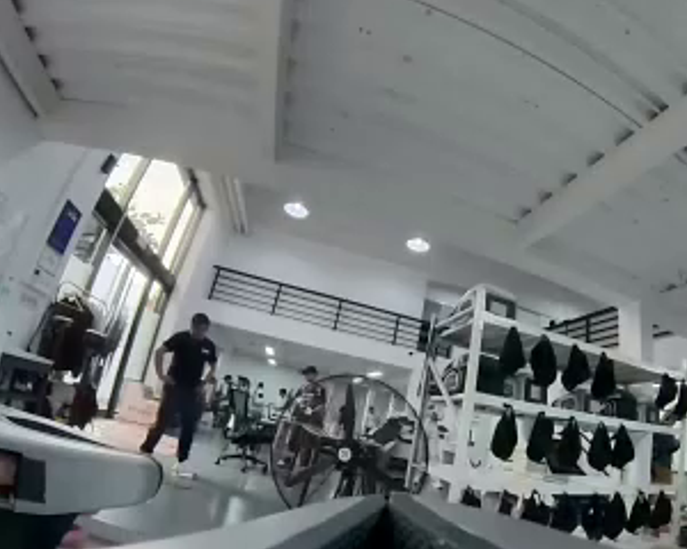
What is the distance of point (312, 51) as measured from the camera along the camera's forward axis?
70.03 inches

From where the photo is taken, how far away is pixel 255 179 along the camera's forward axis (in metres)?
2.405

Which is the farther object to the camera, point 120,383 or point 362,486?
point 120,383

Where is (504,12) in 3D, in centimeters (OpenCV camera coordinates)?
(67.9, -121.5, 129.4)

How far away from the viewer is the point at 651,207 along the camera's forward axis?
192.8cm

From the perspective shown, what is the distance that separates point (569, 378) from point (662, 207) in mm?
1530

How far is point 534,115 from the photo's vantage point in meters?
1.732

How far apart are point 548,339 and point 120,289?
5342mm

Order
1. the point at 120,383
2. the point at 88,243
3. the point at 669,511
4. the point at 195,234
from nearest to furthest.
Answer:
1. the point at 669,511
2. the point at 88,243
3. the point at 120,383
4. the point at 195,234

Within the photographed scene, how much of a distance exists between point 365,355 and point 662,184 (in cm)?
527.4

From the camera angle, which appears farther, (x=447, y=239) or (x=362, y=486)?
(x=447, y=239)

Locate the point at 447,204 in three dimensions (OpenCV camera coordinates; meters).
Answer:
(0.784, -0.548, 2.564)

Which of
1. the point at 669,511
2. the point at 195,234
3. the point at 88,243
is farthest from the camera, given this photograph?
the point at 195,234

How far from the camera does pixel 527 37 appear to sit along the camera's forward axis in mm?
1358

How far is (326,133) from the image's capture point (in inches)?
91.61

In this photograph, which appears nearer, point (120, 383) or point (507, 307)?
point (507, 307)

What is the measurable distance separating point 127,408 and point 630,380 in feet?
21.388

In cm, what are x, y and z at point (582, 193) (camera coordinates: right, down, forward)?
(151.7, -57.2, 191.5)

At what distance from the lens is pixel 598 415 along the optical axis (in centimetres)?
161.5

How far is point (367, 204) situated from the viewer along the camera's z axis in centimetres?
246.5

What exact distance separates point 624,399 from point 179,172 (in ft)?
21.750

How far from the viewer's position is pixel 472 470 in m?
1.446

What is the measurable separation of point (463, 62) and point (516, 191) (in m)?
1.080
